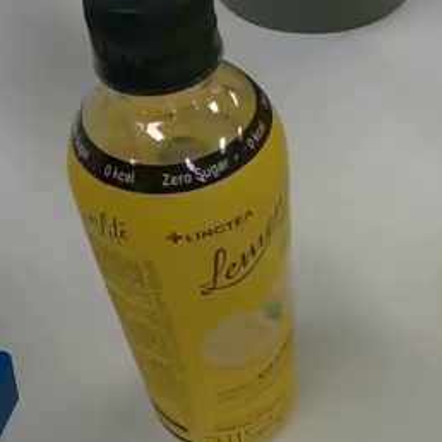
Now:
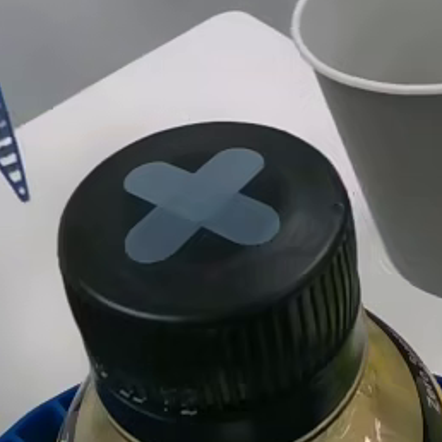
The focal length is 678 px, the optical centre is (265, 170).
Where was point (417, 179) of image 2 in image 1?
out of view
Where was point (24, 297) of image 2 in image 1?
out of view
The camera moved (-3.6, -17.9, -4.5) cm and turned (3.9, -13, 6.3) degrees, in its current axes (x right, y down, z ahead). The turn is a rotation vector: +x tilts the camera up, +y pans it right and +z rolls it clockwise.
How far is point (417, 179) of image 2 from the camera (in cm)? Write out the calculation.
Same point in image 1: out of view, so can't triangulate
Depth ~ 43.2 cm
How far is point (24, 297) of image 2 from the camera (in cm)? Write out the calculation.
Same point in image 1: out of view, so can't triangulate
Depth ~ 67.0 cm
